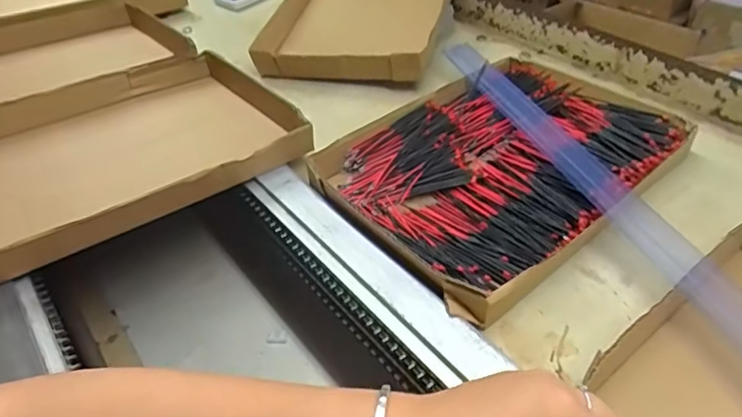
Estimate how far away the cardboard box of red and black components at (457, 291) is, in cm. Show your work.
Endpoints: (453, 315), (681, 117)
Physical size ≈ 28.9 cm
Apparent size = √((681 - 453)² + (315 - 117)²) = 302 px
Focal length ≈ 550 px
Distance = focal length · physical size / apparent size = 550 · 28.9 / 302 = 52.6 cm
